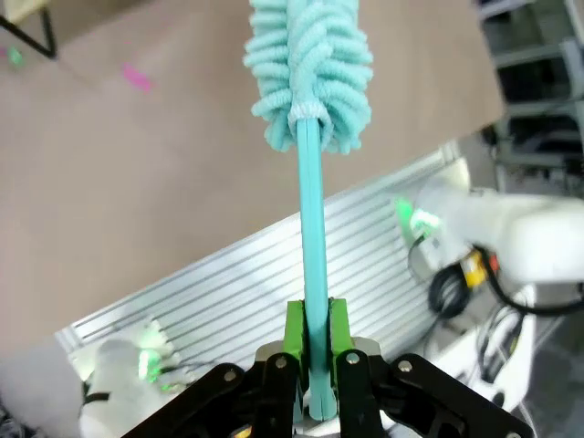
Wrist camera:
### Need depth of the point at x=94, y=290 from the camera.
It's 18.0 inches away.

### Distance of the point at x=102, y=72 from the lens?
About 15.7 inches.

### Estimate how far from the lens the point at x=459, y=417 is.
Close to 2.9 inches.

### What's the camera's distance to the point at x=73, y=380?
Roughly 48.9 inches from the viewpoint.

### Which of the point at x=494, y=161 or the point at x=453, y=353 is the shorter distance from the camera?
the point at x=453, y=353

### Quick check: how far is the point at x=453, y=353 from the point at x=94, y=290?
Somewhere around 33.3 inches.

